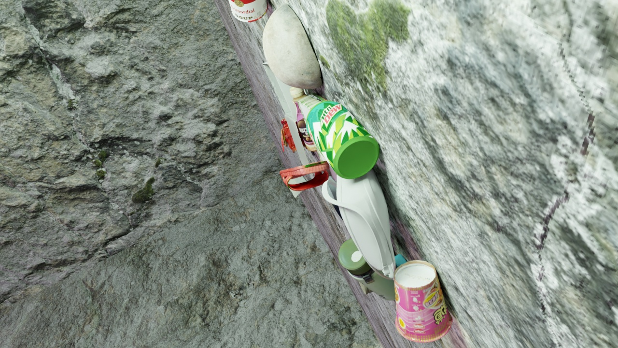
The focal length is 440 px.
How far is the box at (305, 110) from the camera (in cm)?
99.7
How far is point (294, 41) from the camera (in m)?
0.861
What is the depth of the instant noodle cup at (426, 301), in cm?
75.5
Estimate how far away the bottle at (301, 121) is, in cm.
108.8
